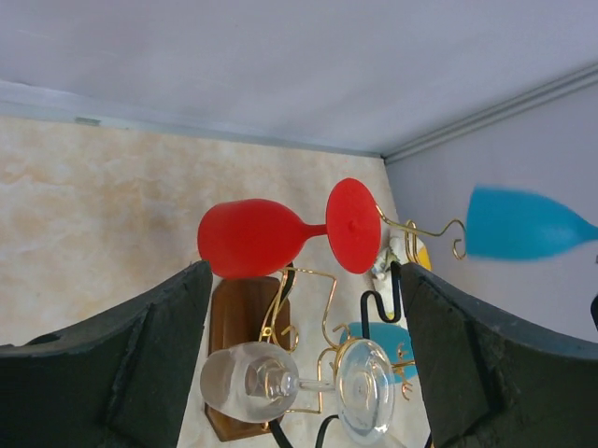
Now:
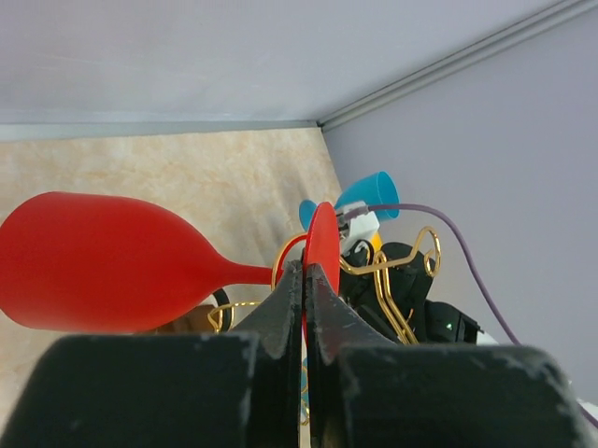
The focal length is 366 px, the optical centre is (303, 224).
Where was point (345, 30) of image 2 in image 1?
[406, 73]
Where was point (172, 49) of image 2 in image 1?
[276, 79]
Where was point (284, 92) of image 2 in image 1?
[354, 123]
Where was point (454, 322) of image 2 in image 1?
moved
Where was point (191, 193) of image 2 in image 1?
[271, 191]
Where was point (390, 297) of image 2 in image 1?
hidden
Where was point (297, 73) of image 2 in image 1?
[366, 106]
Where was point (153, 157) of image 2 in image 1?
[248, 159]
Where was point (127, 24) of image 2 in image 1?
[252, 60]
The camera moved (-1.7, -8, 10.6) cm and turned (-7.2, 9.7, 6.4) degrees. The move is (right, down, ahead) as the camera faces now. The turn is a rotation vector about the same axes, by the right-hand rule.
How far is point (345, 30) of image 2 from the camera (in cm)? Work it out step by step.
Match in image 1: (406, 73)
Lens distortion: small
Corrected for the turn = (406, 73) rotated by (7.2, -9.7, -6.4) degrees = (326, 14)
Disparity in x = 326 − 345 = -19 px
Pixels from centre = 326 − 303 = 23 px
Depth = (focal length × move right − pixels from centre × move ahead) / disparity = (366 × (-1.7) − 23 × 10.6) / (-19) = (-622.2 − 243.8) / (-19) = -866 / (-19) = 45.6 cm
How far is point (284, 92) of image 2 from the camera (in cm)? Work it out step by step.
Match in image 1: (354, 123)
Lens distortion: small
Corrected for the turn = (354, 123) rotated by (7.2, -9.7, -6.4) degrees = (278, 70)
Disparity in y = 70 − 92 = -22 px
Pixels from centre = 70 − 224 = -154 px
Depth = (focal length × move down − pixels from centre × move ahead) / disparity = (366 × (-8) − (-154) × 10.6) / (-22) = (-2928 − (-1632.4)) / (-22) = -1295.6 / (-22) = 58.9 cm
